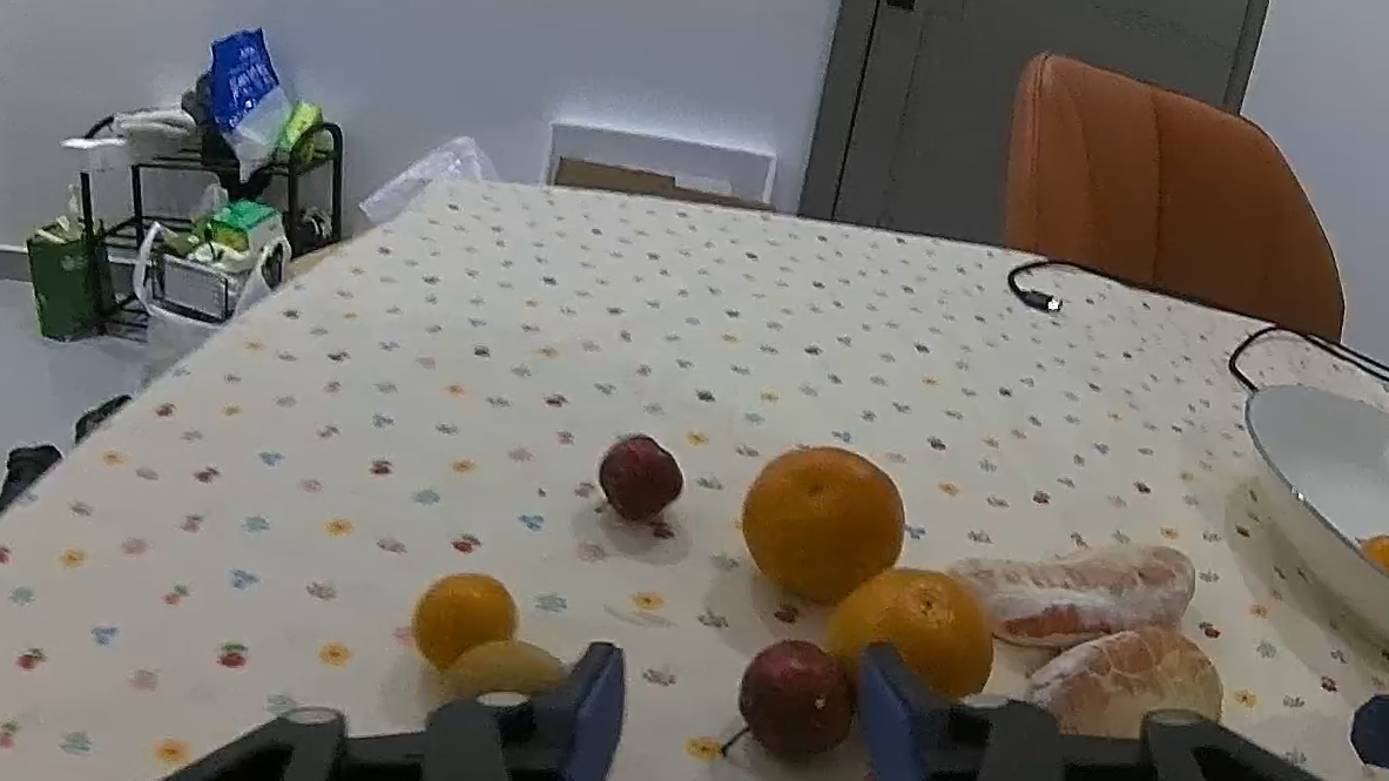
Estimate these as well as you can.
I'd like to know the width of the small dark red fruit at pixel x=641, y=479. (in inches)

0.9 in

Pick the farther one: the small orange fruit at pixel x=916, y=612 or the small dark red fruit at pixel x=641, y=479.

the small dark red fruit

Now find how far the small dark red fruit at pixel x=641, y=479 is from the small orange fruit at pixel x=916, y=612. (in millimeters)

92 mm

